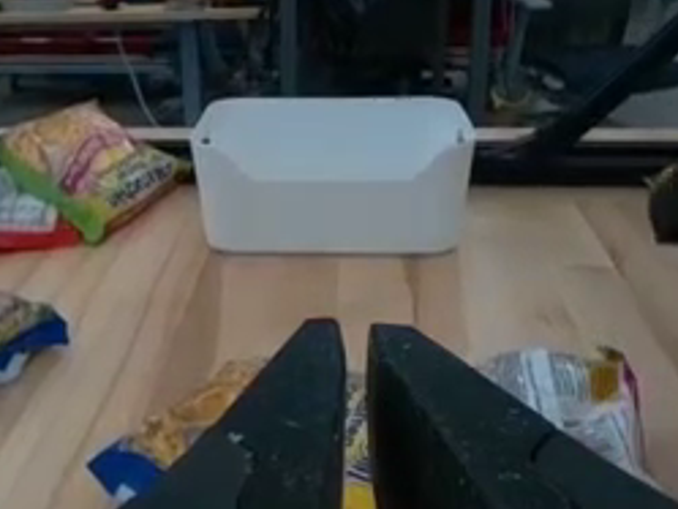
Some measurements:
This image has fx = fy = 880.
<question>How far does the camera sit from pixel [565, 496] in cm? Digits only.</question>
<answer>6.6</answer>
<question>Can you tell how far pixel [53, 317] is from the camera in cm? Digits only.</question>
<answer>48.8</answer>
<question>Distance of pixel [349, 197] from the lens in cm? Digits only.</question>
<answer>60.8</answer>
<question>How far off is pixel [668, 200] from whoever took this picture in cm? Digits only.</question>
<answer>32.9</answer>
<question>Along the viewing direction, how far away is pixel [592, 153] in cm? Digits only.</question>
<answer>79.0</answer>
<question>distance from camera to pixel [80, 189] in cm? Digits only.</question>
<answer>63.1</answer>
